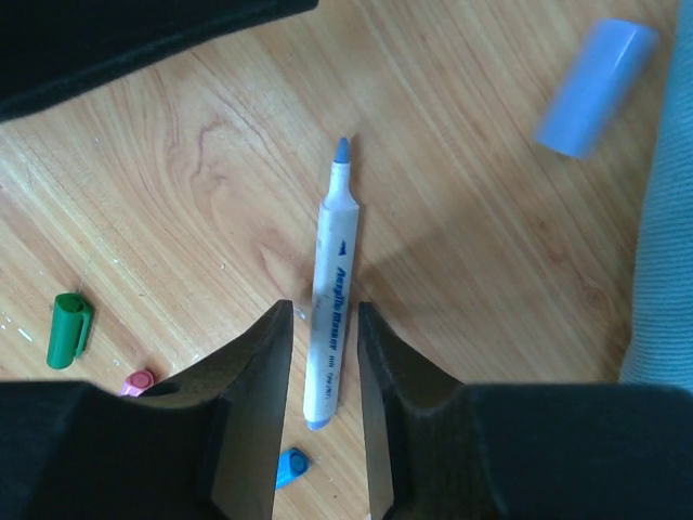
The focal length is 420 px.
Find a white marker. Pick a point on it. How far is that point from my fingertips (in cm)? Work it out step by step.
Where the fingertips would meet: pixel (325, 312), depth: about 14.9 cm
White marker: pixel (334, 291), depth: about 14.3 cm
Forward = object depth - fingertip depth = 14.3 - 14.9 = -0.6 cm
Right of the fingertips: about 0.3 cm
Down from the fingertips: about -0.8 cm
Straight-line distance = sqrt(forward^2 + right^2 + down^2) = sqrt((-0.6)^2 + 0.3^2 + (-0.8)^2) = 1.0 cm
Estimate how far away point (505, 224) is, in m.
0.13
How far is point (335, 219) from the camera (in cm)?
13.3
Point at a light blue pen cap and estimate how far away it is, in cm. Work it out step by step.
Location: (596, 87)
Edges: (569, 71), (624, 101)
Apparent span = sqrt((624 - 569)^2 + (101 - 71)^2) = 63 px
Actual span: about 1.6 cm
Distance from the camera = focal length * actual span / apparent span = 420 * 1.6 / 63 = 10.7 cm
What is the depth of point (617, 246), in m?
0.12
